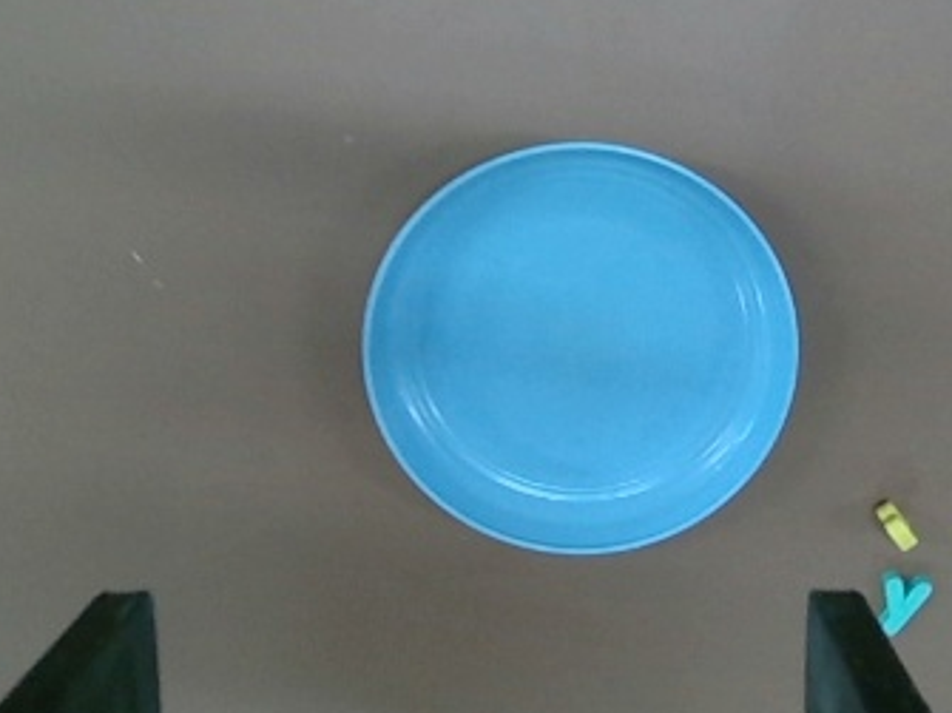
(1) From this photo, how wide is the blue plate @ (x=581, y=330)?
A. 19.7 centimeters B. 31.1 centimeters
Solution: A
